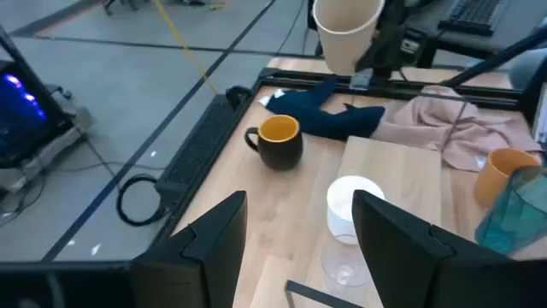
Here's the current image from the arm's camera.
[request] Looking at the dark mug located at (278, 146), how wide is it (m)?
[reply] 0.099
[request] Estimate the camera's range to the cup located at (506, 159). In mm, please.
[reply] 520
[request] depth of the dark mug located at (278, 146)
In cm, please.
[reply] 57.9
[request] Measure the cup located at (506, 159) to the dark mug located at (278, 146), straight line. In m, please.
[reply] 0.438
